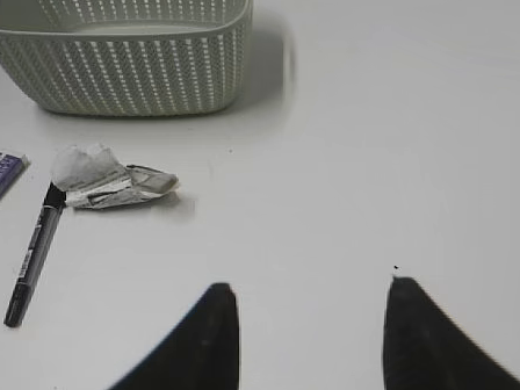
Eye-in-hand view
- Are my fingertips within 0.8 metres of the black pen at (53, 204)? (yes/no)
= Yes.
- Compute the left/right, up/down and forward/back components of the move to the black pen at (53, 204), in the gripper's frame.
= Left 0.180 metres, down 0.093 metres, forward 0.275 metres.
